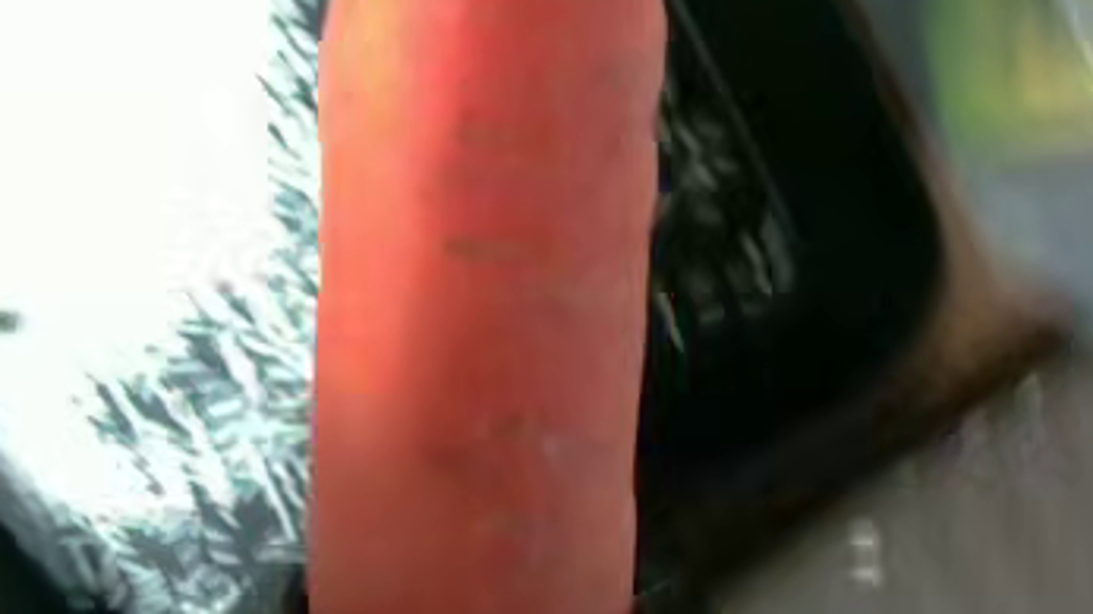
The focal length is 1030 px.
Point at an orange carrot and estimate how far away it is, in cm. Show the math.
Location: (486, 228)
Edge pixels: (323, 250), (647, 259)
Span in the image = sqrt((647 - 323)^2 + (259 - 250)^2) = 324 px
Real span ≈ 2.5 cm
Distance from the camera = focal length * real span / span in the image = 1030 * 2.5 / 324 = 7.9 cm
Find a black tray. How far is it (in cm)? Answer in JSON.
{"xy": [845, 288], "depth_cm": 21.8}
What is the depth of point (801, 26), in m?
0.20
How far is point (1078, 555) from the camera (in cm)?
24.2
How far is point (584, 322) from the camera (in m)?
0.08
